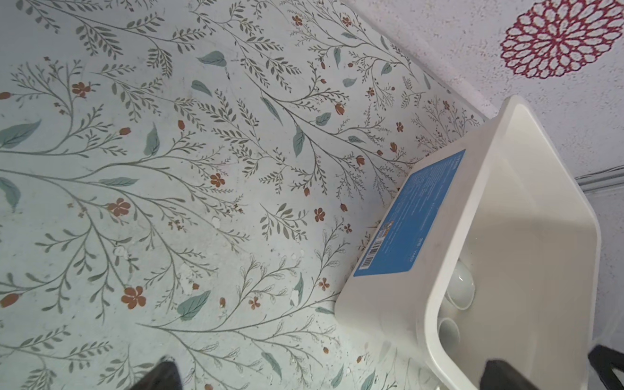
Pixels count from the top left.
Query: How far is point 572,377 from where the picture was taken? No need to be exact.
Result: 314mm
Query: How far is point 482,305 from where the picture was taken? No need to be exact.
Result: 455mm
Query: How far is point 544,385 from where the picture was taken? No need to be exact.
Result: 328mm
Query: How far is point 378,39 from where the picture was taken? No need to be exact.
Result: 527mm
